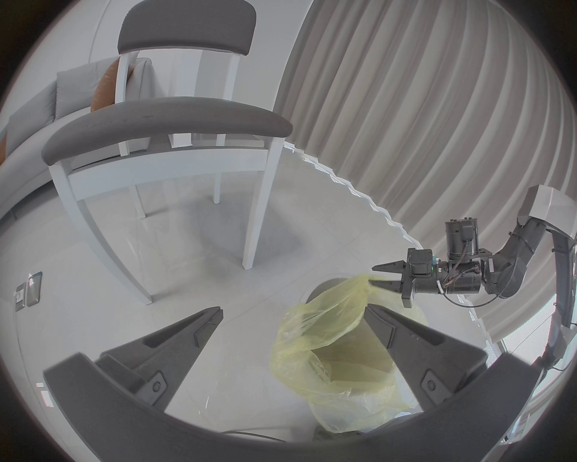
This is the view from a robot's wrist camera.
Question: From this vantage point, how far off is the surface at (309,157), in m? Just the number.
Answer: 1.606

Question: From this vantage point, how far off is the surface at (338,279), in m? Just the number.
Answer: 0.308

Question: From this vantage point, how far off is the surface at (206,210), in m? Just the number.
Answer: 0.650

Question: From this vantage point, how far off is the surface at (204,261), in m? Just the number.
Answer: 0.486

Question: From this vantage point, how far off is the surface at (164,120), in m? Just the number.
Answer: 0.120

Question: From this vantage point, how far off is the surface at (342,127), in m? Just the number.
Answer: 1.233

